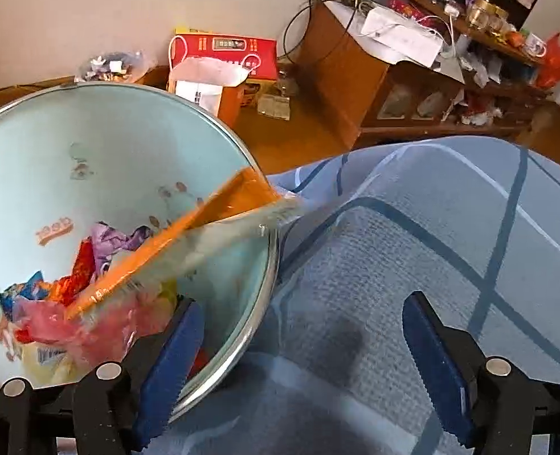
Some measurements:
[request] Locate the blue checked cover and estimate the distance from the camera (mm).
[reply] x=474, y=236, 198 mm
[request] Is pixel x=100, y=175 further away from the camera than pixel x=264, y=15? Reply YES or NO.
[reply] NO
[request] How far away does pixel x=234, y=25 sit from the point where this was shot?
[reply] 1137 mm
